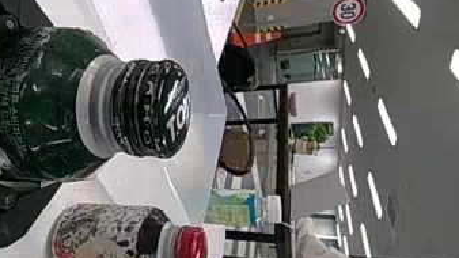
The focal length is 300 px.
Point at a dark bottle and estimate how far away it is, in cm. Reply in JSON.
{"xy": [114, 239], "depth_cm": 23.3}
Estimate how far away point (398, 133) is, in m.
5.239
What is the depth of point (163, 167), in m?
0.286
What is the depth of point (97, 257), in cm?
23.3
